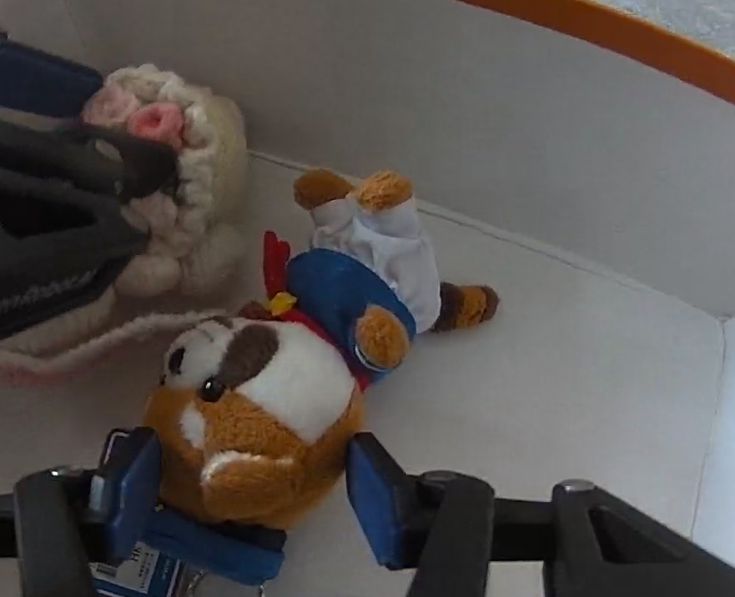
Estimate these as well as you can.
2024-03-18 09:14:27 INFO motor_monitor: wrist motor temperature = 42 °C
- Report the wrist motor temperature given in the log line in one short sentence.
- The wrist motor temperature is 42 °C.
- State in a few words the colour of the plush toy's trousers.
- White
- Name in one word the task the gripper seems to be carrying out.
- Grasping
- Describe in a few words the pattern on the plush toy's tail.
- Dark and light brown stripes
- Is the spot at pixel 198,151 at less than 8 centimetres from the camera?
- no
